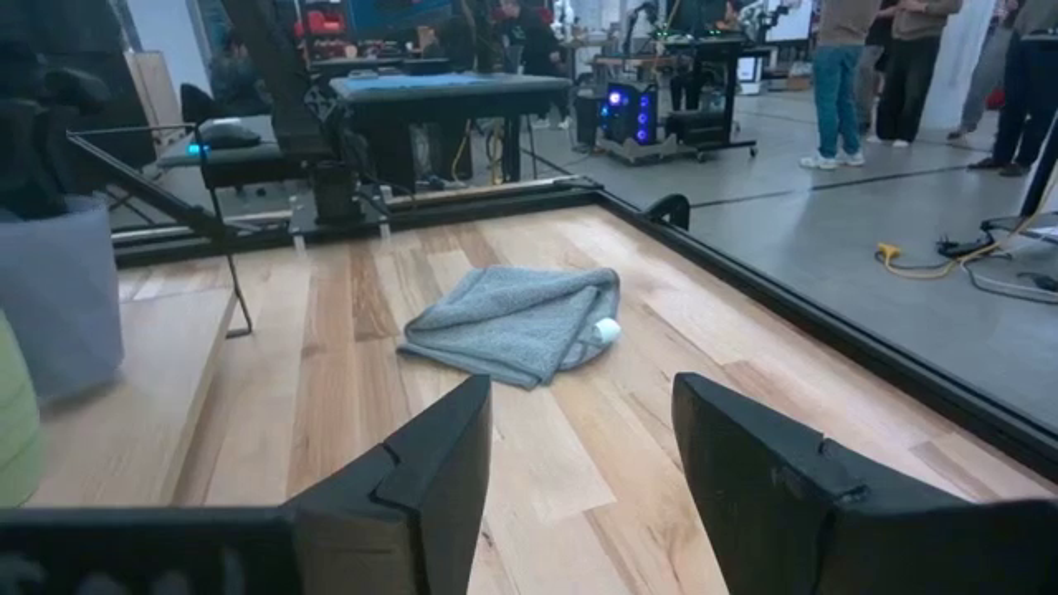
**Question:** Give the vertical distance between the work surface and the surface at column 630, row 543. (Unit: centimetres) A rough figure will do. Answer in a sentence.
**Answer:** Its height is 0 cm.

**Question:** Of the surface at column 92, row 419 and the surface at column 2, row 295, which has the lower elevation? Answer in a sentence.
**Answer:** It's the surface at column 92, row 419.

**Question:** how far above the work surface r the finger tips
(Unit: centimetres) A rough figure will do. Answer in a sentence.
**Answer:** The tips are 17 cm up.

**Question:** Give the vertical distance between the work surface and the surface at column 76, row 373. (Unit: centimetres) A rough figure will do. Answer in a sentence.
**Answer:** Its height is 7 cm.

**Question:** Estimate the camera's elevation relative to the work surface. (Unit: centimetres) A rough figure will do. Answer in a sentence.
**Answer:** It's 24 cm up.

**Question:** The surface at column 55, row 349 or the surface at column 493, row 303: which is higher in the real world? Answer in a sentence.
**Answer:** It's the surface at column 55, row 349.

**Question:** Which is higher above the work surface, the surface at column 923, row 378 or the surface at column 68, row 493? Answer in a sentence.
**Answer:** It's the surface at column 68, row 493.

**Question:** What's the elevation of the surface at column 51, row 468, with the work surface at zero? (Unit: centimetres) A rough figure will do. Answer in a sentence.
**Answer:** It's 5 cm up.

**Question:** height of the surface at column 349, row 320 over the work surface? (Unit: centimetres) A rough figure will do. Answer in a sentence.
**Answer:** Its height is 0 cm.

